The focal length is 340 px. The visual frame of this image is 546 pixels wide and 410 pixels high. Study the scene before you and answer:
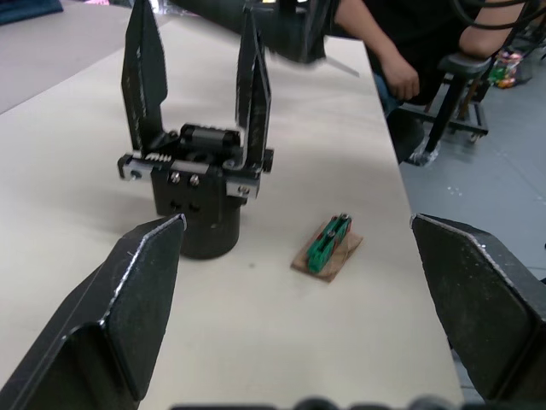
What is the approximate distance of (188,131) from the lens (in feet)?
0.662

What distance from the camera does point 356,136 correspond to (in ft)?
1.176

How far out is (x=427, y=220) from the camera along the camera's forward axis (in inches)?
3.60

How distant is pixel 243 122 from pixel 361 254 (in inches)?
4.75

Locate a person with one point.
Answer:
(401, 52)

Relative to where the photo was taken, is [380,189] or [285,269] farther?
[380,189]

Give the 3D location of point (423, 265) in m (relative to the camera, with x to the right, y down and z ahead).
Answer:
(0.043, 0.017, 0.094)

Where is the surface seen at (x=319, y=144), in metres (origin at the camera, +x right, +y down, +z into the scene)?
(0.048, -0.058, 0.337)

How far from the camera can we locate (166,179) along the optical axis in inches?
6.67

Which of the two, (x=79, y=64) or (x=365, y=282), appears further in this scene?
(x=79, y=64)

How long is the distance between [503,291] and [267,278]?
15.2 cm

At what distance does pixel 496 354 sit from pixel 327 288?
140 millimetres

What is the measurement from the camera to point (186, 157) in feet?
0.634

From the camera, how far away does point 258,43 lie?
0.498ft

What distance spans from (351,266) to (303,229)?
0.043 meters

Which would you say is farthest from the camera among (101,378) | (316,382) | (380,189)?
(380,189)

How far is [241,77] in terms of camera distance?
152 mm

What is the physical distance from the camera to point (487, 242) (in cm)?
7.3
